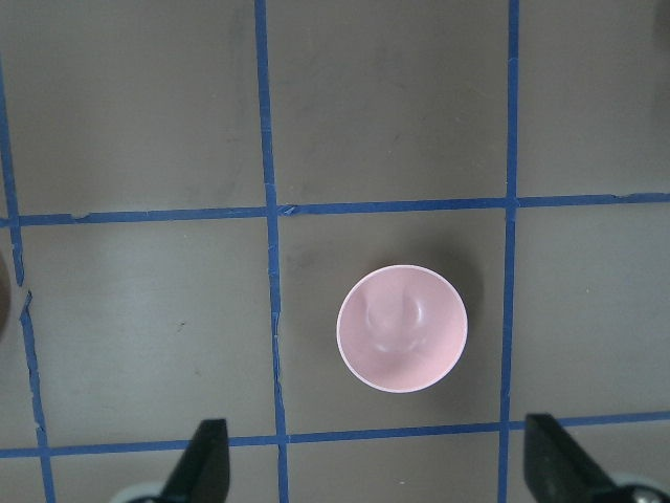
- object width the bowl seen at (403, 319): 11.7 centimeters.
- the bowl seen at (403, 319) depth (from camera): 49.1 centimeters.
